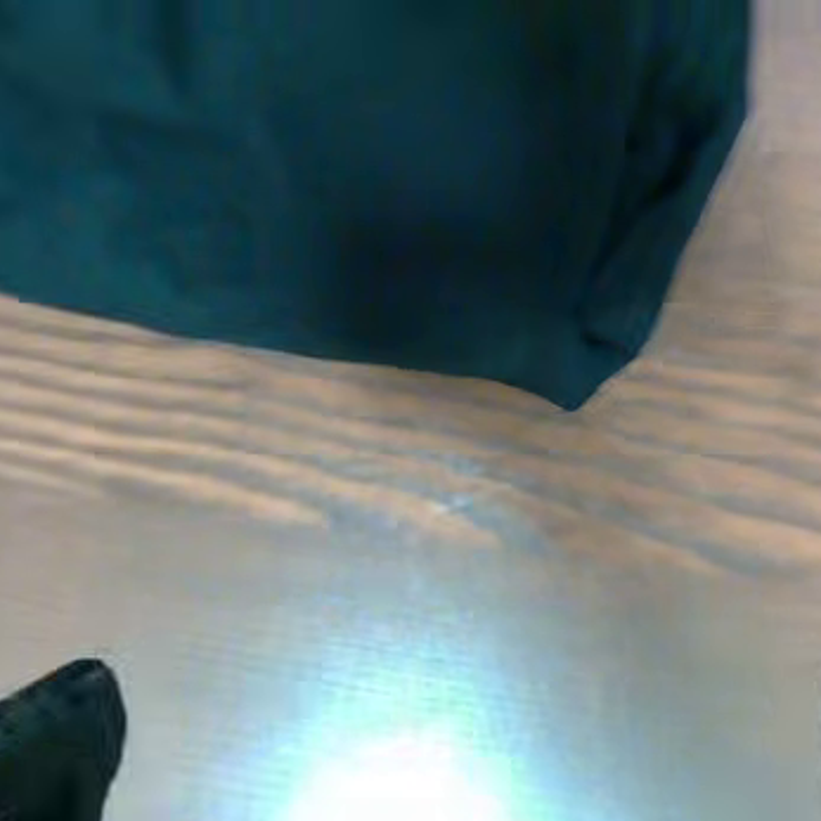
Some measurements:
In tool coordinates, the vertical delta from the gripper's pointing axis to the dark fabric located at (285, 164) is 3.9 centimetres up.
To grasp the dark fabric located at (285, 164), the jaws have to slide left.
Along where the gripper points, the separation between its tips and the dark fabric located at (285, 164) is 18.9 centimetres.
